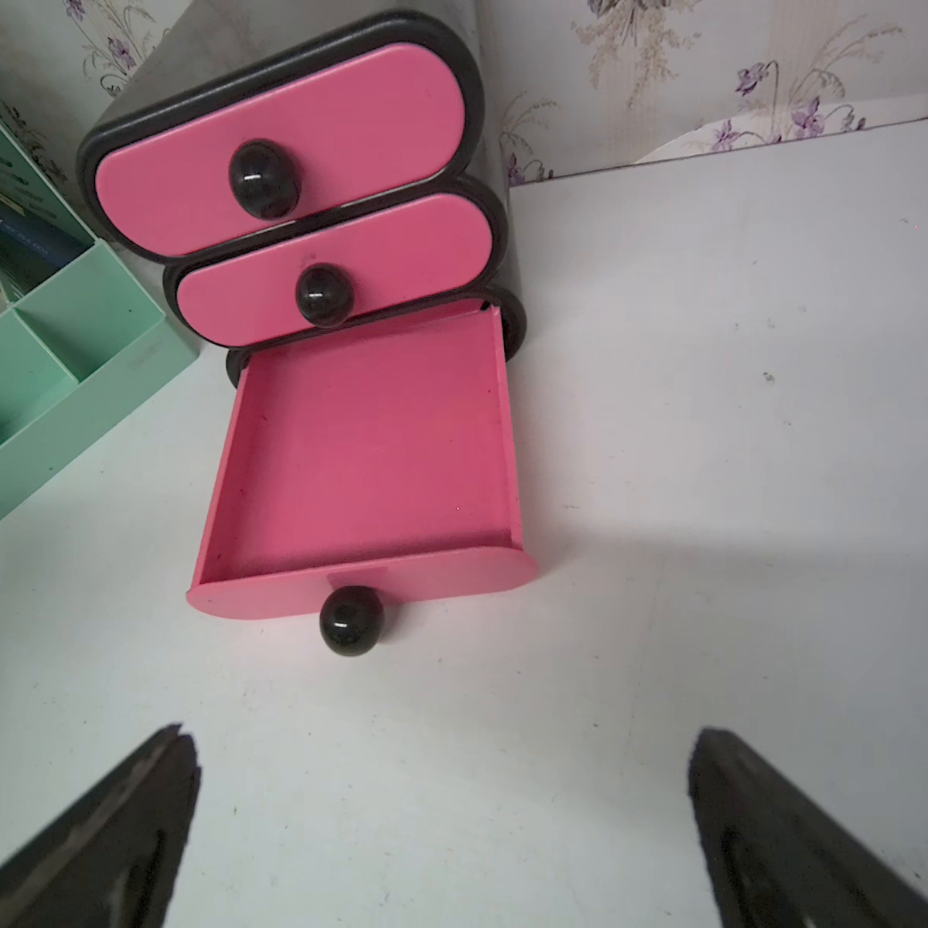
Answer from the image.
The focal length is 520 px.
Next: the pink drawer near (420,249) or the knob near (265,175), which is closer to the camera? -> The knob.
How far should the jaws open to grab the knob near (265,175)? -> Approximately 2.9 centimeters.
